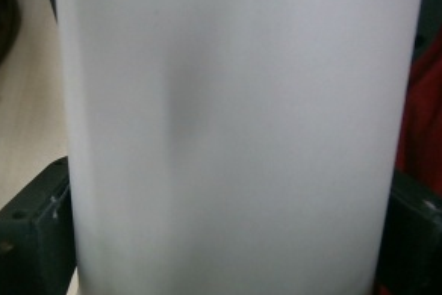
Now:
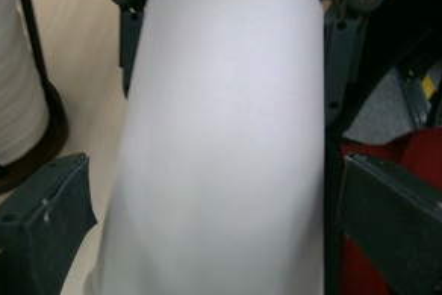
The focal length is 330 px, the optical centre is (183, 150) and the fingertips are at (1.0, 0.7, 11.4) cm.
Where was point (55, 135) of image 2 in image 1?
[0, 22]
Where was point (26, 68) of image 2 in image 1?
out of view
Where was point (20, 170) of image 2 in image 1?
out of view
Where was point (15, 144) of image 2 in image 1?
out of view
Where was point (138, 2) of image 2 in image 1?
out of view
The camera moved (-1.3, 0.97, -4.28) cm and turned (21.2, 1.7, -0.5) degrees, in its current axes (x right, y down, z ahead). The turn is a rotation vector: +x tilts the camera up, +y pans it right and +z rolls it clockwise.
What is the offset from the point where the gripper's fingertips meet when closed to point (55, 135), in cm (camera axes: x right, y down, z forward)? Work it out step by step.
In image 1: (0, 22)
Lens distortion: small
Corrected for the turn = (0, 22) rotated by (-21.2, -1.7, 0.5) degrees = (1, 148)
Disparity in x = 1 - 55 = -54 px
Pixels from centre = 1 - 183 = -182 px
Depth = (focal length · move right - pixels from centre · move ahead) / disparity = (330 · (-1.3) - (-182) · (-4.28)) / (-54) = (-429 - 778.96) / (-54) = -1207.96 / (-54) = 22.4 cm
Right of the camera = (x - centre x) · depth / focal length = (55 - 183) · 22.4 / 330 = -8.7 cm
Down from the camera = (y - centre y) · depth / focal length = (135 - 150) · 22.4 / 330 = -1.0 cm
Offset = (right, down, depth) - fingertips = (-8.7, -1.0, 22.4) - (1.0, 0.7, 11.4) = (-9.7, -1.7, 11.0) cm
Between the fingers? no
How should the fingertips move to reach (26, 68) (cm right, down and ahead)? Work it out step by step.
In image 1: out of view, so can't triangulate
Estimated depth ≈ 17.8 cm
Right of the camera = (x - centre x) · depth / focal length = (26 - 183) · 17.8 / 330 = -8.5 cm
Down from the camera = (y - centre y) · depth / focal length = (68 - 150) · 17.8 / 330 = -4.4 cm
Offset = (right, down, depth) - fingertips = (-8.5, -4.4, 17.8) - (1.0, 0.7, 11.4) = (-9.5, -5.1, 6.4) cm
Between the fingers? no
